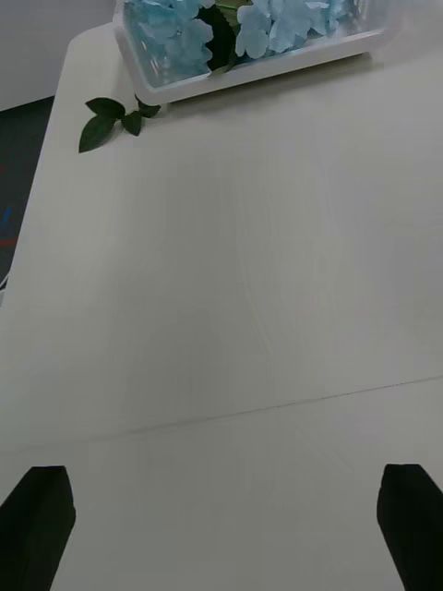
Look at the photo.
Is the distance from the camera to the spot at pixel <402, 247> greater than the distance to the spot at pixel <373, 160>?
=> No.
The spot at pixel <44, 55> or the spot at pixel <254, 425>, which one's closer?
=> The nearer one is the spot at pixel <254, 425>.
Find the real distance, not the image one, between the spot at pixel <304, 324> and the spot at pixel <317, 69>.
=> It comes to 41.5 centimeters.
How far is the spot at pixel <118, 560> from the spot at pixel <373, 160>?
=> Estimated: 44.8 centimeters.
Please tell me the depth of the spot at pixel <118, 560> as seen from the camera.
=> About 25.8 centimeters from the camera.
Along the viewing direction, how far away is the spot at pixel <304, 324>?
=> Somewhere near 32.2 centimeters.
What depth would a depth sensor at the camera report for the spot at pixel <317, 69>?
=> 52.3 centimeters, roughly.
